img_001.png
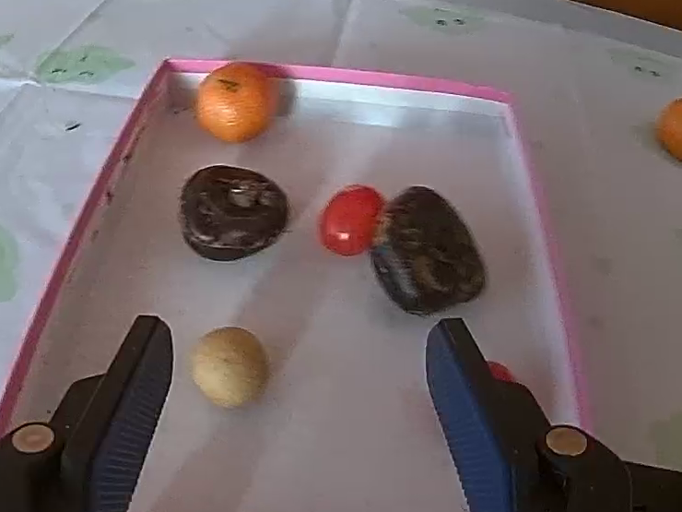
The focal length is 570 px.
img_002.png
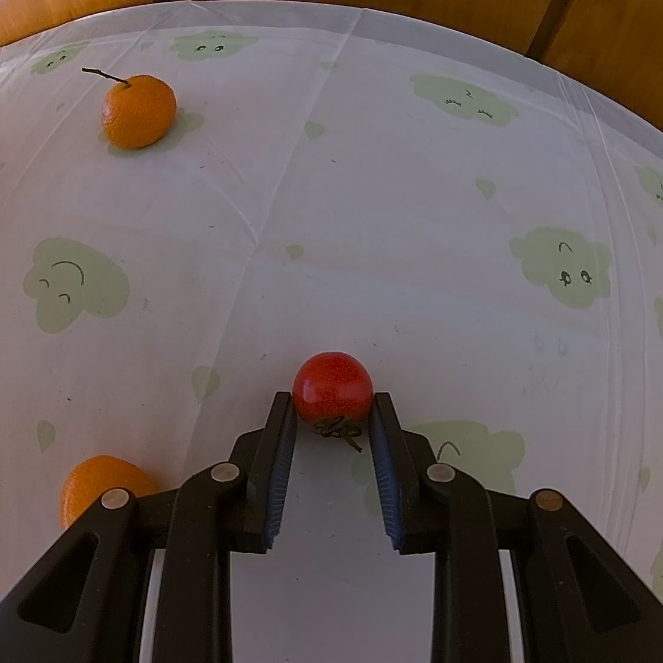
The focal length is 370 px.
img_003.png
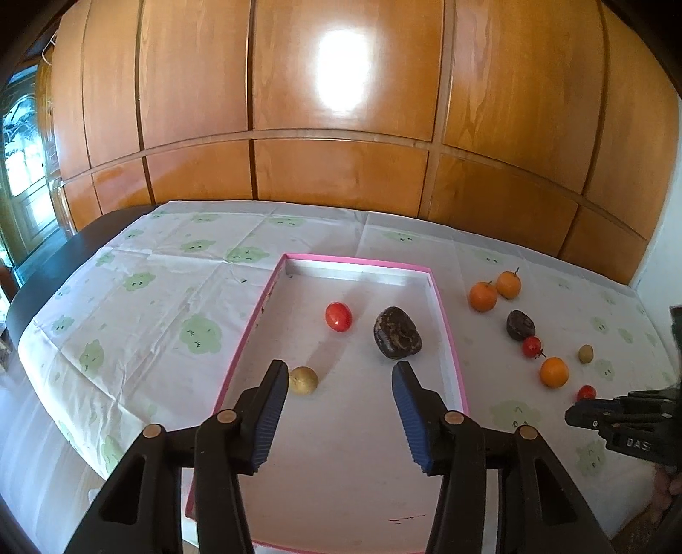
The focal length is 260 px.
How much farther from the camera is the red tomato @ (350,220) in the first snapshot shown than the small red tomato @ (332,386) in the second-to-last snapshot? 11.9 centimetres
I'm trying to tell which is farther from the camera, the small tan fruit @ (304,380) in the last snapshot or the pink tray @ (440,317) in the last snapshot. the pink tray
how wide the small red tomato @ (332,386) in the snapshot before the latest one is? about 2.6 centimetres
